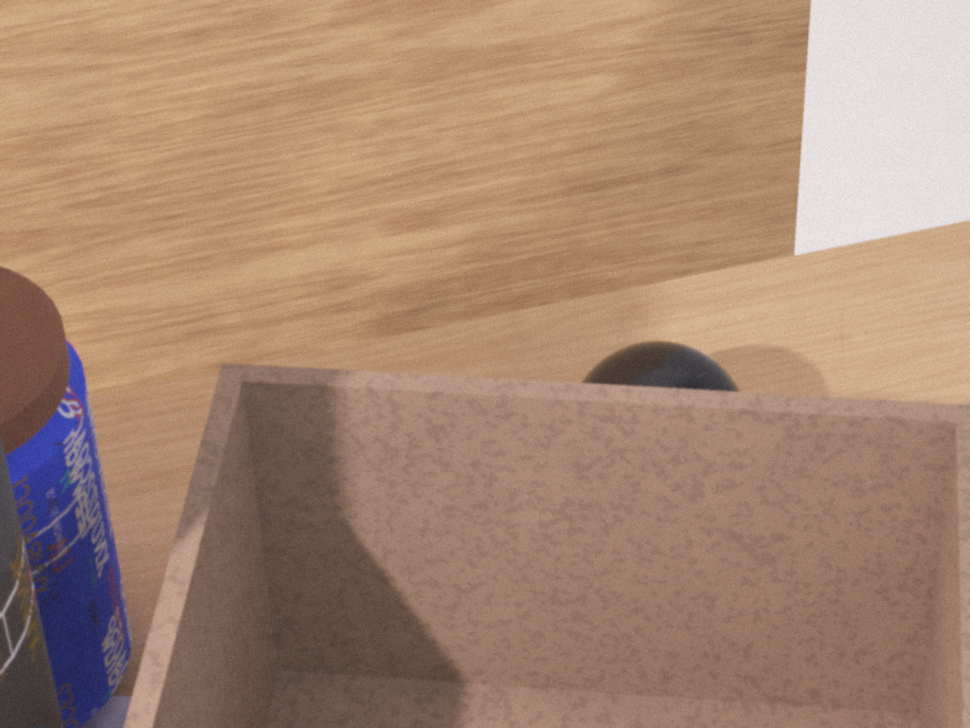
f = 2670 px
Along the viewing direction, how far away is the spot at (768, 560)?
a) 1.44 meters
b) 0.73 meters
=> b
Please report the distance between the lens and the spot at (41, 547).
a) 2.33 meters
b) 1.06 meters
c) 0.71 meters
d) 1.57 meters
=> c
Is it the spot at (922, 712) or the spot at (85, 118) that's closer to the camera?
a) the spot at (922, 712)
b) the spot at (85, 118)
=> a
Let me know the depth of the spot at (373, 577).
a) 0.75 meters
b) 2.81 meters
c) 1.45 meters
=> a
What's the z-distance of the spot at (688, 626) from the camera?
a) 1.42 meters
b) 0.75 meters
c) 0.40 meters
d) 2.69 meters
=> b
